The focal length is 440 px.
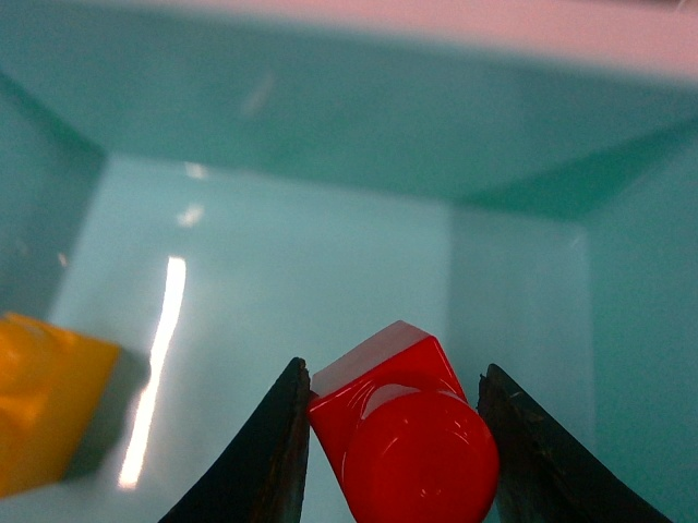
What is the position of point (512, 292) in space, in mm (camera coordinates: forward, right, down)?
(209, 75, 9)

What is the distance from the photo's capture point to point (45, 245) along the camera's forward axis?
0.691ft

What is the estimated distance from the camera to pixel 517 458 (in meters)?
0.08

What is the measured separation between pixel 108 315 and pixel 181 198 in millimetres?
65

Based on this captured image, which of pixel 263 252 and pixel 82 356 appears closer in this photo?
pixel 82 356

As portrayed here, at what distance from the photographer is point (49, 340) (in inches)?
6.18

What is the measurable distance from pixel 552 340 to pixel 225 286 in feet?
0.51

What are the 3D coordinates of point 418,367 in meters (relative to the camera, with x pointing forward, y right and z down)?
(0.086, 0.012, 0.019)

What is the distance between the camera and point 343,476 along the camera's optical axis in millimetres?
75

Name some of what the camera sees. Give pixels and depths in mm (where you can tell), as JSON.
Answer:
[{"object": "yellow block", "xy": [44, 403], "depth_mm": 160}, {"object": "light blue box", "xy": [328, 119]}, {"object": "red block", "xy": [404, 435], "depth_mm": 71}]

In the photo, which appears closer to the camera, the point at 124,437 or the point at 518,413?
the point at 518,413

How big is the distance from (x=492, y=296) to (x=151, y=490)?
6.80 inches

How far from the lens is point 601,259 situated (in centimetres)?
20.7

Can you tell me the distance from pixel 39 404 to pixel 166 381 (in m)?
0.05

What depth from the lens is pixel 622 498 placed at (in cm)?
6.5

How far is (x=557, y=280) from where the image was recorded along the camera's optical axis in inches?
8.30

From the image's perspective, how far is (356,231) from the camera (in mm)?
214

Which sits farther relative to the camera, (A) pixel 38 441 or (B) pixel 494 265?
(B) pixel 494 265
